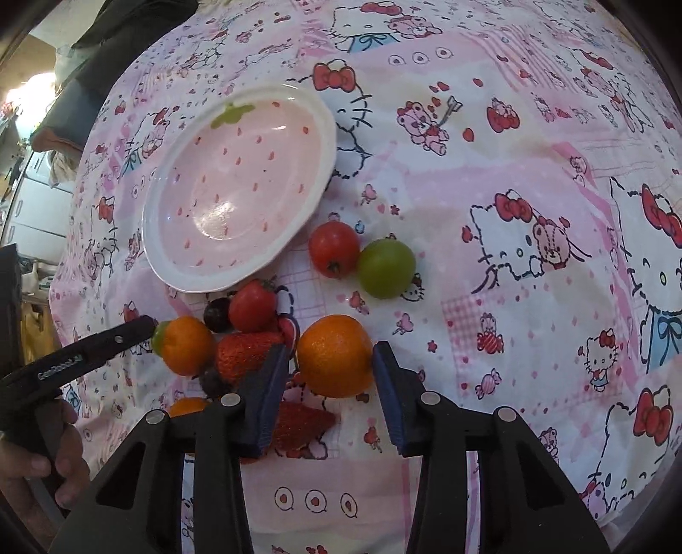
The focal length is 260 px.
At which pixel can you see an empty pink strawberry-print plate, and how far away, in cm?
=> [170, 260], 19.6 centimeters
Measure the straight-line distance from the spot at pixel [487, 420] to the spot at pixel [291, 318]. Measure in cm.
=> 12.5 centimeters
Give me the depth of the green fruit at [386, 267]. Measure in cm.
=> 13.1 centimeters
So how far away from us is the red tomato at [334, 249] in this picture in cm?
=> 14.0 centimeters
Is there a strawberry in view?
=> yes
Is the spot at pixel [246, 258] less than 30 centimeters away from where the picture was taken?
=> yes
